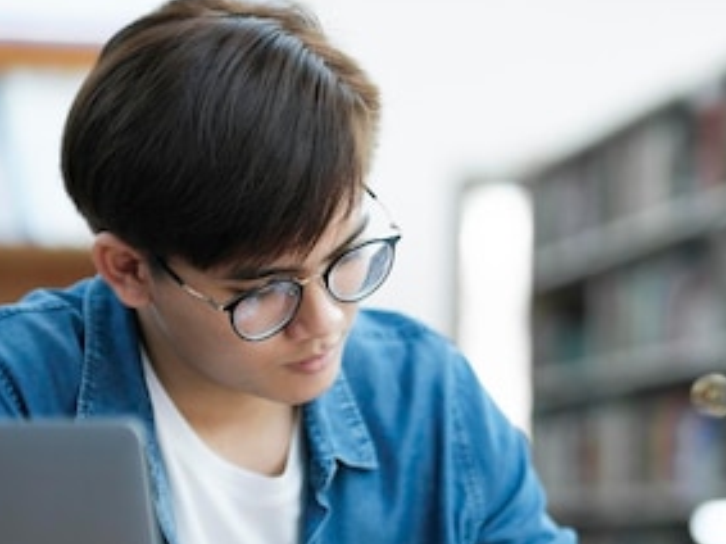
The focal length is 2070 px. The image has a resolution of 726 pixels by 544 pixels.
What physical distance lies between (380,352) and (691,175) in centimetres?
426

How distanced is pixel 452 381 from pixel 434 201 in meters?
6.04

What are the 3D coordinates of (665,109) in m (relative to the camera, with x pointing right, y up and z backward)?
(0.89, 0.48, -6.11)

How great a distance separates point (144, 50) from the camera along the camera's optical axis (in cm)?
150

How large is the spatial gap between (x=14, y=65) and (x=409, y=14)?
204 inches

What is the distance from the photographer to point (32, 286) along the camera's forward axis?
2974 millimetres

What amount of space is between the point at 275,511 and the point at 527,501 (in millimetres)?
247

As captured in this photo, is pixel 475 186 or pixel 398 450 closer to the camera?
pixel 398 450

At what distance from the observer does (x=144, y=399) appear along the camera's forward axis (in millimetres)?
1658

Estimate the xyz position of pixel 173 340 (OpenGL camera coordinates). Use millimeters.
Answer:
(-151, -54, -1653)

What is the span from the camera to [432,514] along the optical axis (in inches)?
68.3

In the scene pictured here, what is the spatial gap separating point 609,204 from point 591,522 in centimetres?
112

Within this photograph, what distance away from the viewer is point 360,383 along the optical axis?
1762mm

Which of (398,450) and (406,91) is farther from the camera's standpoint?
(406,91)

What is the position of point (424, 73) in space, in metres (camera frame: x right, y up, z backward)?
(0.23, 0.75, -7.83)

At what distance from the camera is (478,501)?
5.75 ft

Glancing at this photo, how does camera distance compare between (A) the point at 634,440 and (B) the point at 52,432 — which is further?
(A) the point at 634,440

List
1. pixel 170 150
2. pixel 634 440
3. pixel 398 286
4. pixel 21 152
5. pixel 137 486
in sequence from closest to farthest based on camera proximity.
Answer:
pixel 137 486
pixel 170 150
pixel 21 152
pixel 634 440
pixel 398 286

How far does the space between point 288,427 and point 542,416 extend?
18.7 feet

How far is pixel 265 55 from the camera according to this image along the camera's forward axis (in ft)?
4.84

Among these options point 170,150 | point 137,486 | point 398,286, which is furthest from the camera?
point 398,286

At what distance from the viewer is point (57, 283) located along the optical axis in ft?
9.72

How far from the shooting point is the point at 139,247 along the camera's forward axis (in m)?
1.55
